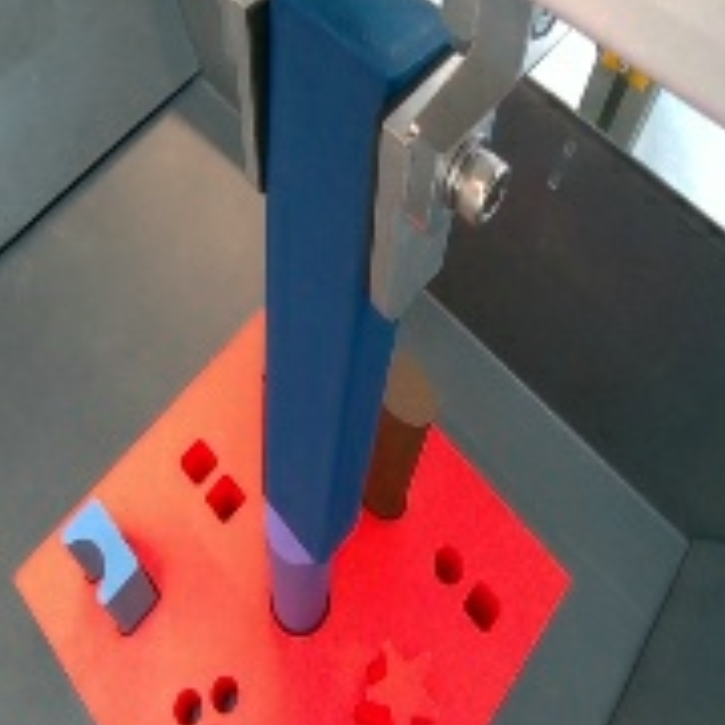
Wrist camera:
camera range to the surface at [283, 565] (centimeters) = 27.3
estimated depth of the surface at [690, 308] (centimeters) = 38.8
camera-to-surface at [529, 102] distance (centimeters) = 40.1
